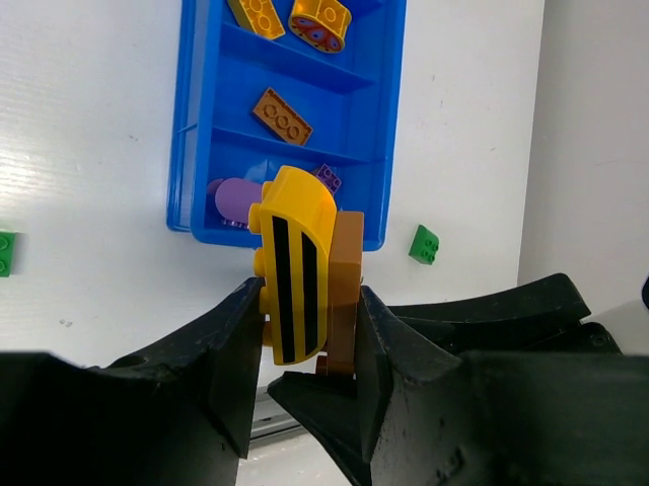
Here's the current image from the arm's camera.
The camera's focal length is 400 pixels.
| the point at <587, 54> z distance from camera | 0.698 metres. |
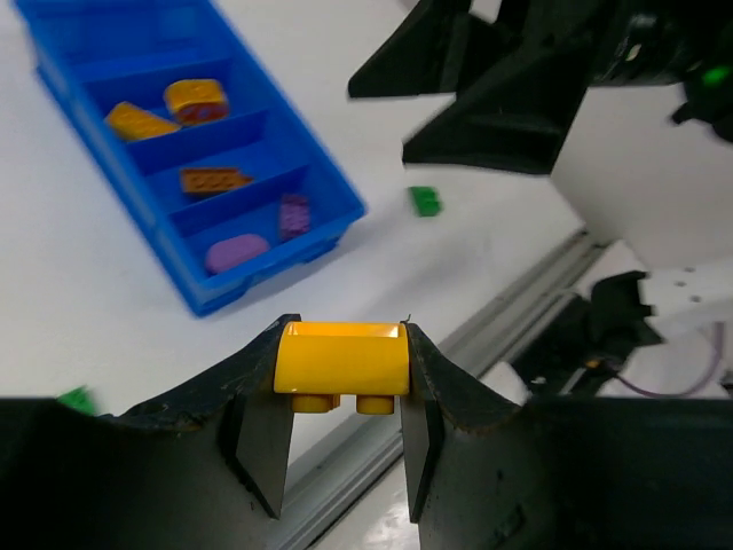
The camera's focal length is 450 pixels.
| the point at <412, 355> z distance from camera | 0.109 metres. |
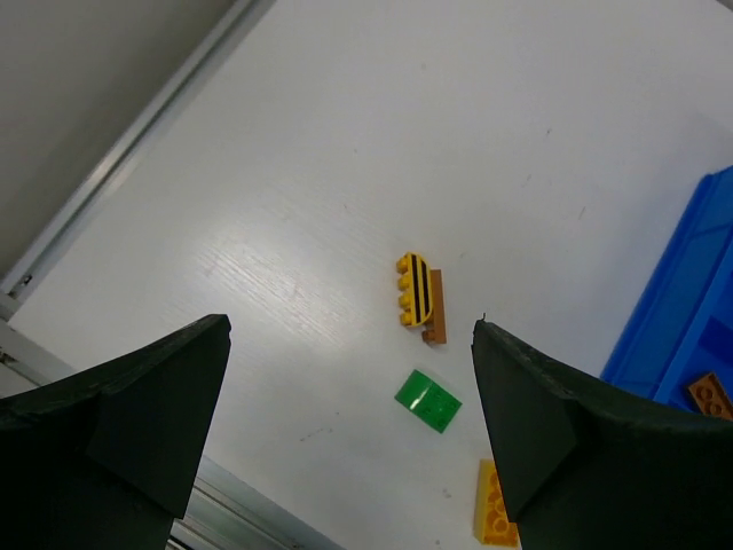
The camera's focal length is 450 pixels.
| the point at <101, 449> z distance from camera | 0.080 metres. |
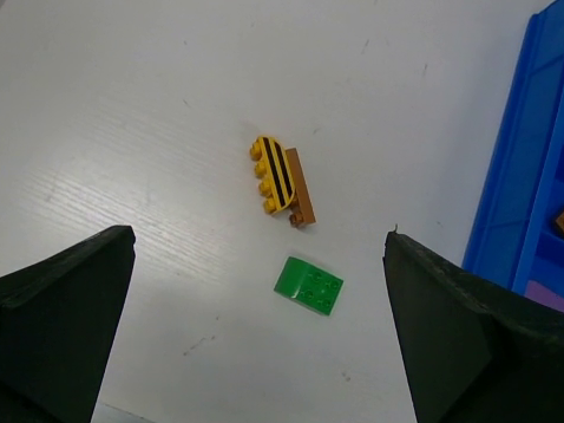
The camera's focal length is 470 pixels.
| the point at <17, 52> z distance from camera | 0.373 metres. |
